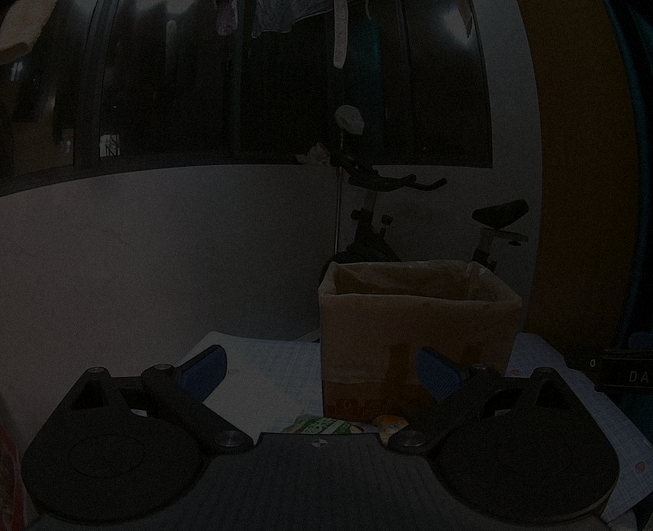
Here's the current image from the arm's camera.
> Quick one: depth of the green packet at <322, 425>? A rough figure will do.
I'd estimate 33 cm.
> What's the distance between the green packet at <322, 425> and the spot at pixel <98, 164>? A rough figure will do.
I'd say 123 cm.
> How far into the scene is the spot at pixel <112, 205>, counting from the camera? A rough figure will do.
About 88 cm from the camera.
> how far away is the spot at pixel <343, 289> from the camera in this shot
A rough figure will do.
57 cm from the camera.
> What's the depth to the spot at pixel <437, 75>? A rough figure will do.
132 cm or so.
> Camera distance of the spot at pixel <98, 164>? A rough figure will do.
Approximately 91 cm.
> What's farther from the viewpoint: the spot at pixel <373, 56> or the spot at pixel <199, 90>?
The spot at pixel <373, 56>, by depth.
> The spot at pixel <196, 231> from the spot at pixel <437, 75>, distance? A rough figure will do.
Just about 148 cm.
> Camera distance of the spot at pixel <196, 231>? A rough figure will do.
It's roughly 117 cm from the lens.
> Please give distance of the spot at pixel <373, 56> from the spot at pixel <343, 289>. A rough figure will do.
Best guess: 183 cm.
